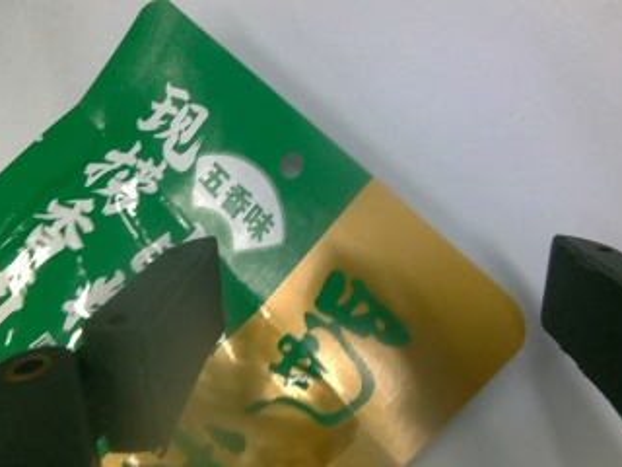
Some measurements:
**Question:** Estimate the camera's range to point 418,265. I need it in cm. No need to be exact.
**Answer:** 11 centimeters.

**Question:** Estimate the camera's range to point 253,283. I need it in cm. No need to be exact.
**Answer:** 13 centimeters.

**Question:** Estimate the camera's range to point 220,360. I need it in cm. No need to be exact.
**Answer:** 12 centimeters.

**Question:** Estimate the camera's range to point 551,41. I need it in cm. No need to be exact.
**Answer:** 13 centimeters.

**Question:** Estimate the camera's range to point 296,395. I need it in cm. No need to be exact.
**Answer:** 12 centimeters.

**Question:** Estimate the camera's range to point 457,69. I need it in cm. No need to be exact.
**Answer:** 14 centimeters.

